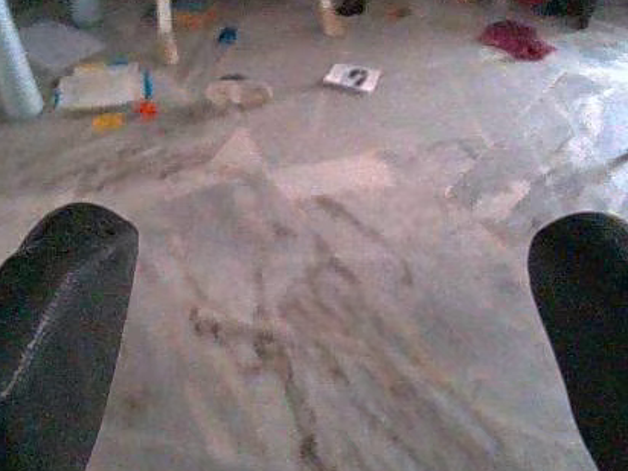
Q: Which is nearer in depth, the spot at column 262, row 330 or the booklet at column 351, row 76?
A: The spot at column 262, row 330.
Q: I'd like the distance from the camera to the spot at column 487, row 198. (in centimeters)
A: 134 centimetres.
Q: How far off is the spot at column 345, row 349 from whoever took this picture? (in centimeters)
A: 102 centimetres.
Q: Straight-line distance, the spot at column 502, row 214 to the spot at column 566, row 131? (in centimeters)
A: 41 centimetres.
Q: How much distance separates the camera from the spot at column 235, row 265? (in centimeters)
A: 113 centimetres.
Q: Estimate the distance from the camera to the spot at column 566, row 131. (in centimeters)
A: 156 centimetres.
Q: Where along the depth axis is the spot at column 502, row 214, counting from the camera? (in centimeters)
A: 130 centimetres.
